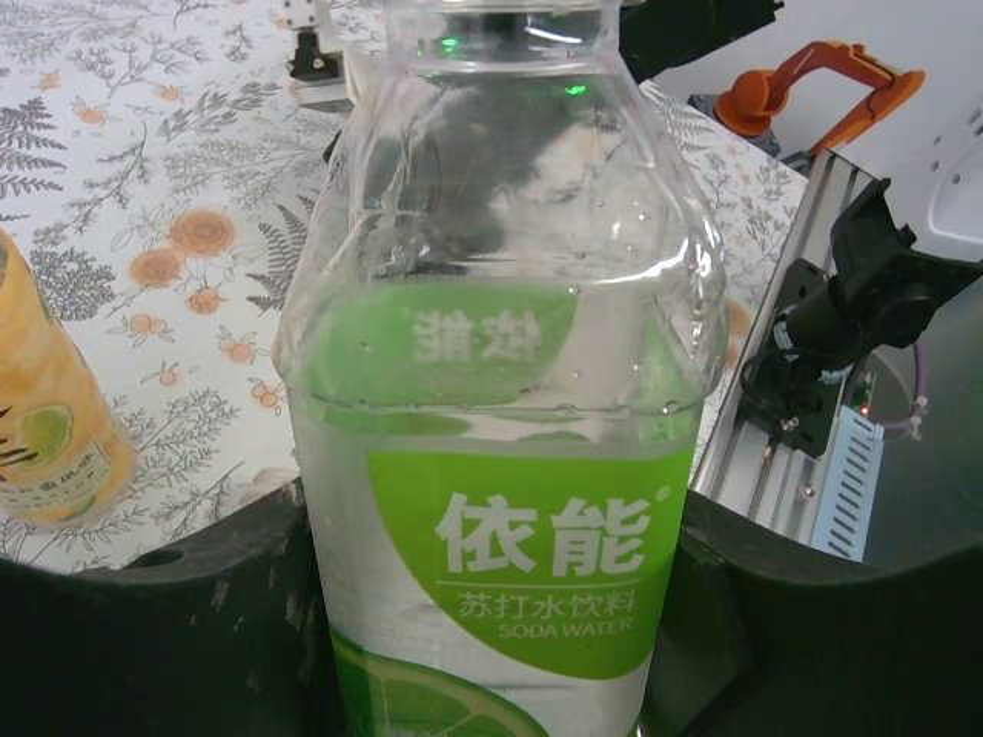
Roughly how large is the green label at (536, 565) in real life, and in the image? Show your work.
True span ≈ 3.5 cm
Edges: (407, 567), (670, 563)
Span in pixels = √((670 − 407)² + (567 − 563)²) = 263 px
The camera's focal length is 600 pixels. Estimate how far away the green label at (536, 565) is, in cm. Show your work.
Distance = focal length × true span / span in pixels = 600 × 3.5 / 263 = 8.0 cm
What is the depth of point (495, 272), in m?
0.066
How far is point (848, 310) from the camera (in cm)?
41.8
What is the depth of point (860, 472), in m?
0.457
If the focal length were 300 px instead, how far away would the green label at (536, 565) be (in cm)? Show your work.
Distance = focal length × true span / span in pixels = 300 × 3.5 / 263 = 4.0 cm
